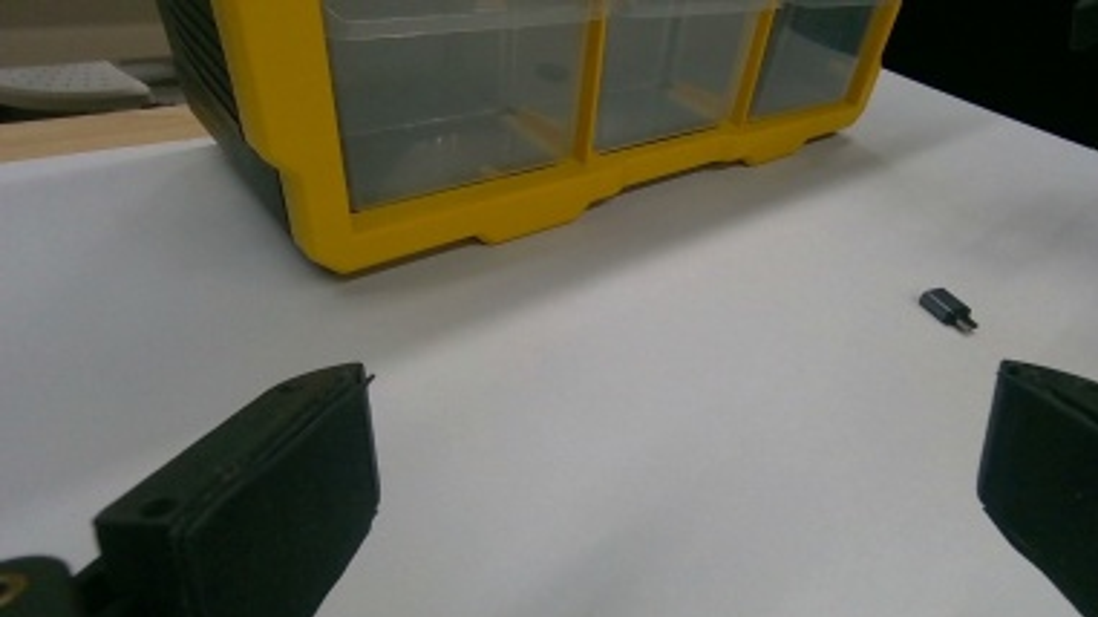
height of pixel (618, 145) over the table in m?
0.028m
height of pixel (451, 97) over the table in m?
0.064m
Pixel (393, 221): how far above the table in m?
0.024m
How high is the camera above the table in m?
0.158m
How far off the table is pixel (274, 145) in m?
0.064m
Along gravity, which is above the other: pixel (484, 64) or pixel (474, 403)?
pixel (484, 64)
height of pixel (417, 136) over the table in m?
0.051m
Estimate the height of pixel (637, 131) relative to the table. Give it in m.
0.033m
